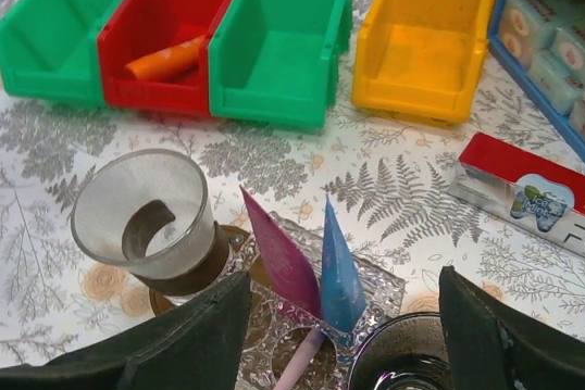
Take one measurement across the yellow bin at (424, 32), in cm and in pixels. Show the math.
Physical size ~ 12.1 cm
Edges: (362, 28), (486, 48)
Size in the image = sqrt((486 - 362)**2 + (48 - 28)**2) = 126 px
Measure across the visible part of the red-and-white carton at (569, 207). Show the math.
Physical size ~ 6.1 cm
Edges: (555, 243), (583, 175)
Size in the image = sqrt((583 - 555)**2 + (243 - 175)**2) = 74 px
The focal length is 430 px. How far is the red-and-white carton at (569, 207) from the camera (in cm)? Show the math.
Distance from the camera = focal length * physical size / size in the image = 430 * 6.1 / 74 = 35.4 cm
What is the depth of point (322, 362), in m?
0.245
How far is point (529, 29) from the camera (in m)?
0.443
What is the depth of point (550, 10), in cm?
43.5
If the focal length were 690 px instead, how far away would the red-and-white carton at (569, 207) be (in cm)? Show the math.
Distance from the camera = focal length * physical size / size in the image = 690 * 6.1 / 74 = 56.9 cm
